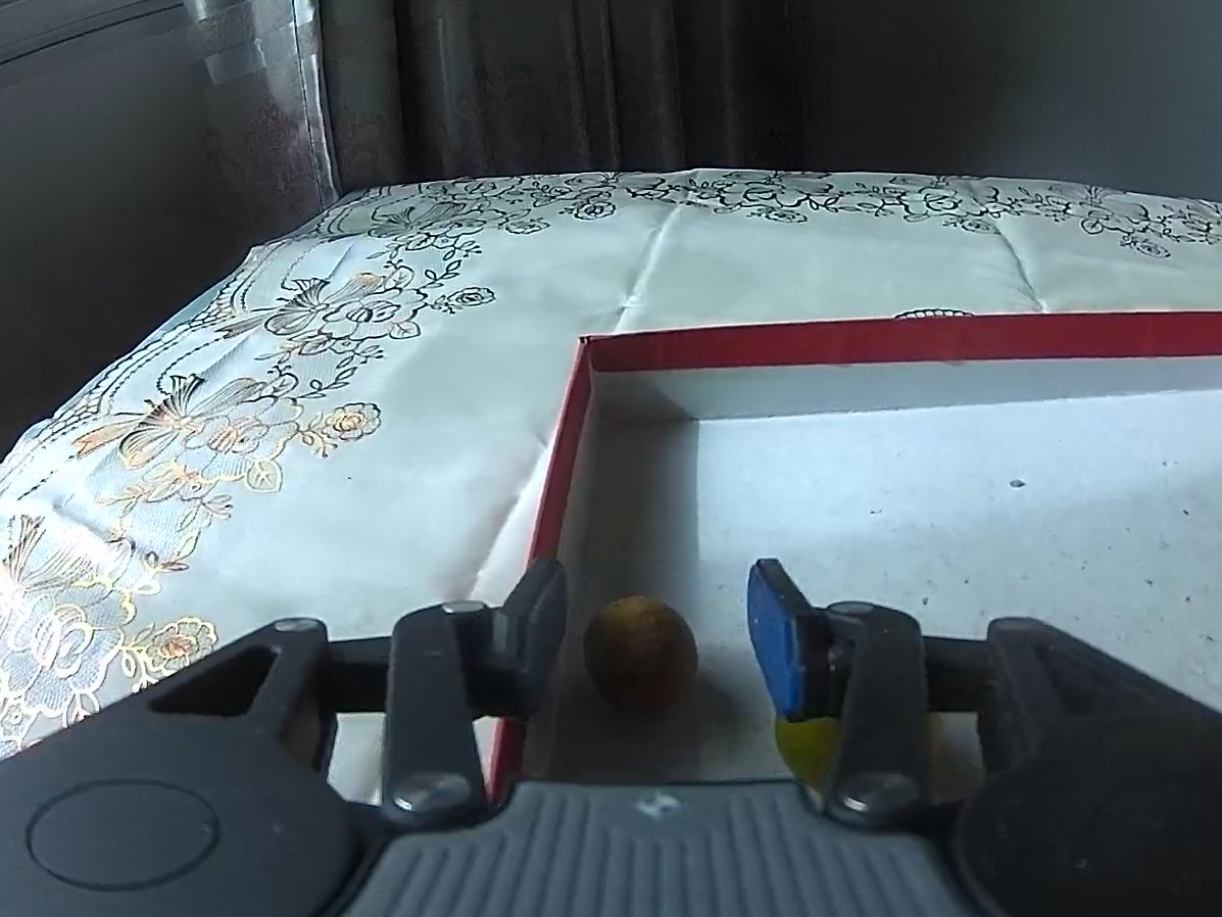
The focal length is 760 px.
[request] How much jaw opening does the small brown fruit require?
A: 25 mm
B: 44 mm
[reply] A: 25 mm
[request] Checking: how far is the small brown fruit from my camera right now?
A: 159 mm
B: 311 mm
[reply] A: 159 mm
